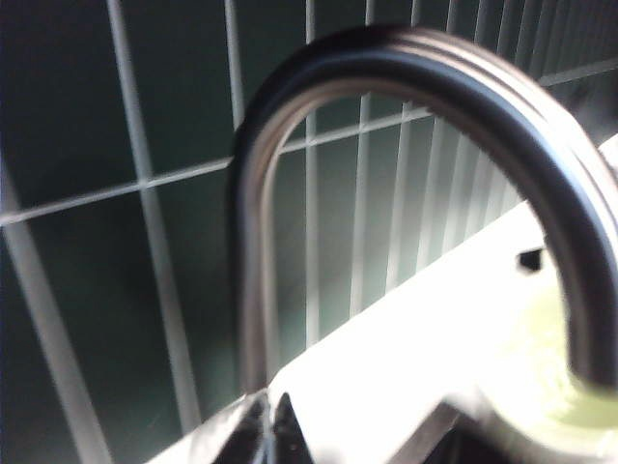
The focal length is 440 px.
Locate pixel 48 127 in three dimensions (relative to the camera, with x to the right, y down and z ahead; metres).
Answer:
(-0.145, -0.057, 0.238)

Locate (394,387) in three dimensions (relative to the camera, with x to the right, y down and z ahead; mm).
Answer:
(91, 181, 516)

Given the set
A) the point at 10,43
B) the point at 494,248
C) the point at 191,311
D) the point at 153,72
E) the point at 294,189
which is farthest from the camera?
the point at 494,248

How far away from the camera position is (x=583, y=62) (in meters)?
0.890

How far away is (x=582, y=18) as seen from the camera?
2.640 feet

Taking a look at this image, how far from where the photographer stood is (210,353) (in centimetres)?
38.0

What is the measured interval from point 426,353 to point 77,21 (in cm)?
50.5

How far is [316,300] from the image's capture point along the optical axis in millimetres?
472

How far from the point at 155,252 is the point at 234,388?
0.175 m

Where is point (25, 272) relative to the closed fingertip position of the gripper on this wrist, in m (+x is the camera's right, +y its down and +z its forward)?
(-0.158, -0.016, 0.158)

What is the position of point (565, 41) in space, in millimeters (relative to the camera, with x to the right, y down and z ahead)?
(438, -339, 776)

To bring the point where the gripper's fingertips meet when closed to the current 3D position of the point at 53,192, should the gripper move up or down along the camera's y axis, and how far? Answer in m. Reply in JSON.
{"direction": "up", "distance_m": 0.061}

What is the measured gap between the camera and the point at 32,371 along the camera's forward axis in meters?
0.275

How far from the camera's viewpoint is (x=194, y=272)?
0.340 meters

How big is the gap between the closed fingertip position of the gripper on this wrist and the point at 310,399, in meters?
0.430

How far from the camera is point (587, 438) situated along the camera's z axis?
1.492 ft

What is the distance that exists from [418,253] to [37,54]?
1.648 ft

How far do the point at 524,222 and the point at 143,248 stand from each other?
2.608 feet

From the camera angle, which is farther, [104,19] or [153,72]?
[153,72]

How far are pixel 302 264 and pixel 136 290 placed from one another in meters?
0.170

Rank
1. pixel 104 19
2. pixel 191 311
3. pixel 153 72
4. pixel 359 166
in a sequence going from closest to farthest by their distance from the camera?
pixel 104 19 → pixel 153 72 → pixel 191 311 → pixel 359 166

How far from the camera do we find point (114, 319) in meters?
0.301

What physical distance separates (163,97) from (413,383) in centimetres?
41.8

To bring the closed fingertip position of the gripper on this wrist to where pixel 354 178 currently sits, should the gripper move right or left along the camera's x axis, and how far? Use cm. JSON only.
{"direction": "right", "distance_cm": 4.8}

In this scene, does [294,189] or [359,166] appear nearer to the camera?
[294,189]

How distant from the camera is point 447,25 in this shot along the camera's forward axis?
0.483m

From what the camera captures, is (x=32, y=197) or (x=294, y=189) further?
(x=294, y=189)
